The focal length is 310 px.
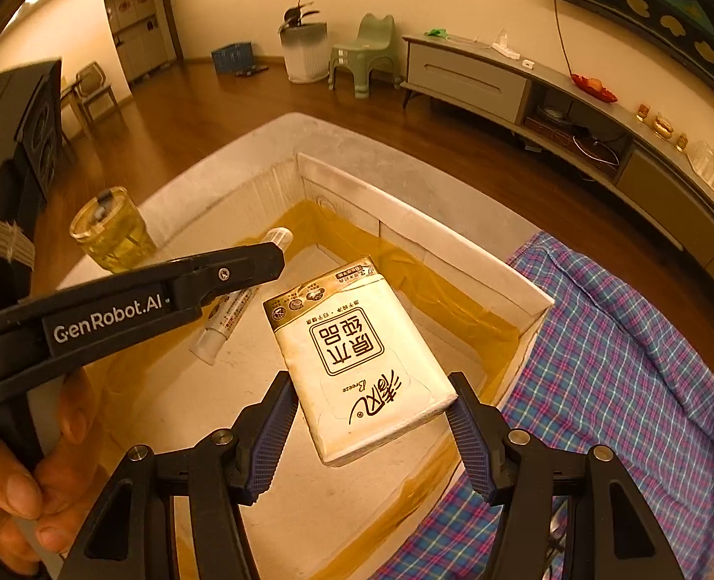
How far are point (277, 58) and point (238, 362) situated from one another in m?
3.01

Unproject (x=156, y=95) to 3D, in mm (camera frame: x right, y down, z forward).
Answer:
(-2295, -2208, 2358)

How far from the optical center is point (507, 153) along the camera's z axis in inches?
48.35

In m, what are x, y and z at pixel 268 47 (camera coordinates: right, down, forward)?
(-0.863, -2.304, 2.119)

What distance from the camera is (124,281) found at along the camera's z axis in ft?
0.24

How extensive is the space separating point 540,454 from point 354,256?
23.0cm

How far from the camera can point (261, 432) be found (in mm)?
78

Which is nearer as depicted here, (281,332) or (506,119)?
(281,332)

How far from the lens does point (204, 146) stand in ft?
4.76

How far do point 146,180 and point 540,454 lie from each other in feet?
6.28

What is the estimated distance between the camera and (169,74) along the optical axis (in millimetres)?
2903

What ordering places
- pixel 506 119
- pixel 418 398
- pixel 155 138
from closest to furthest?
1. pixel 418 398
2. pixel 506 119
3. pixel 155 138

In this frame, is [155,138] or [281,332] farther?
[155,138]

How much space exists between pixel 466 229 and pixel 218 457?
34.7 cm

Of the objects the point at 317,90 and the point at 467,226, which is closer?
the point at 467,226

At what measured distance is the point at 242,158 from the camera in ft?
1.49

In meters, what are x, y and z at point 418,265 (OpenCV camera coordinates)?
(0.044, -0.018, 0.216)

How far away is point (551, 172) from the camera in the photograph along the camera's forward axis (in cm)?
115.5

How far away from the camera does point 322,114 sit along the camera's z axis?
58.89 inches

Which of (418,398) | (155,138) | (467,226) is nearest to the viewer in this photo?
(418,398)

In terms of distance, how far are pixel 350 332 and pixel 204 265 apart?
0.06m

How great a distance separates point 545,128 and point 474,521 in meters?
1.40

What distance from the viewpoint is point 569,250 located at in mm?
296
